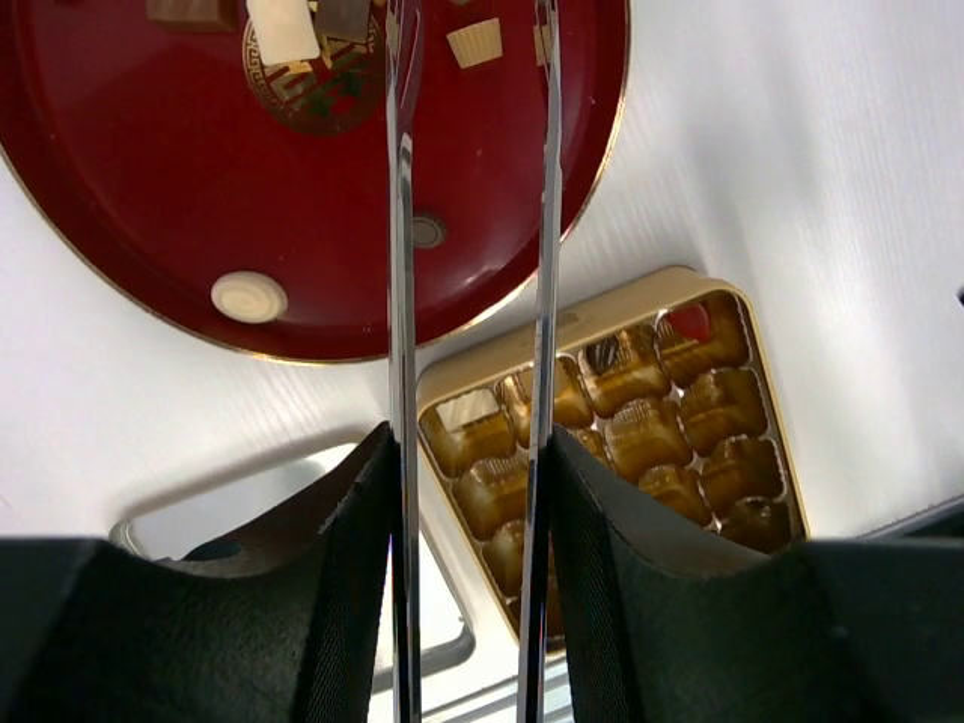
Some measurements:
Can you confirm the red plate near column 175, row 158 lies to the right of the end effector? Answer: No.
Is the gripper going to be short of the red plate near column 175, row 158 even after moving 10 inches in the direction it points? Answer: No.
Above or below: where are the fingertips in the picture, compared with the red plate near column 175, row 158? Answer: Below.
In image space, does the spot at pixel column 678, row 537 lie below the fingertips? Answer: Yes.
